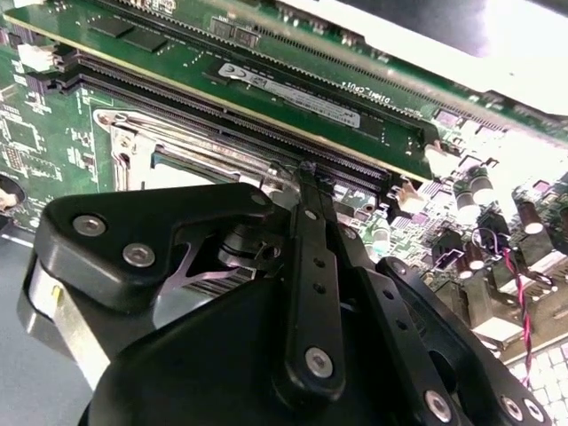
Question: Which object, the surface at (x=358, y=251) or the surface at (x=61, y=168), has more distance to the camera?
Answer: surface at (x=61, y=168)

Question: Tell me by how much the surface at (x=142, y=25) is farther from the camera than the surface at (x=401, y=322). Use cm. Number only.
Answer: 3.5

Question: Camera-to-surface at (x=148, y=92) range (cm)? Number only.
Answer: 14.2

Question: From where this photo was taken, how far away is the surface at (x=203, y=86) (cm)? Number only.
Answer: 10.3

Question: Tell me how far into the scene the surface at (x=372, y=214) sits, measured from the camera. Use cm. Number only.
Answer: 16.4

